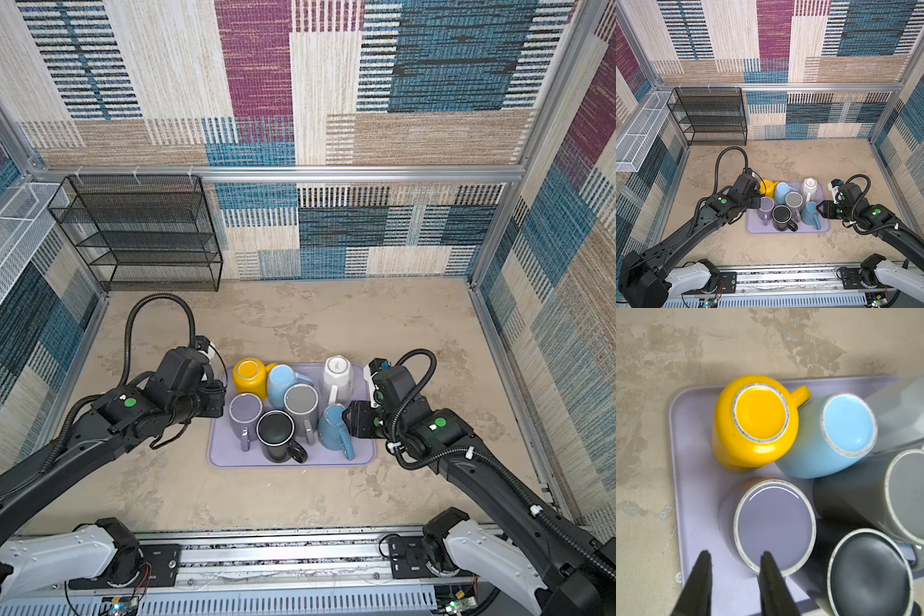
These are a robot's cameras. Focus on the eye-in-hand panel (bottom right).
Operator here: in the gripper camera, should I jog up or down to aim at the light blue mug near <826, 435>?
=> Up.
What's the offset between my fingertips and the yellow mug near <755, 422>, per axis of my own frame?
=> 1.4 cm right / 2.6 cm up / 10.6 cm forward.
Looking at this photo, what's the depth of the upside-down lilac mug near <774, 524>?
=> Approx. 17.5 cm.
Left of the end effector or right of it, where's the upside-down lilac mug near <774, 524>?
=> Right.
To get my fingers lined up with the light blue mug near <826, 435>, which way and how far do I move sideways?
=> 7.6 cm right.
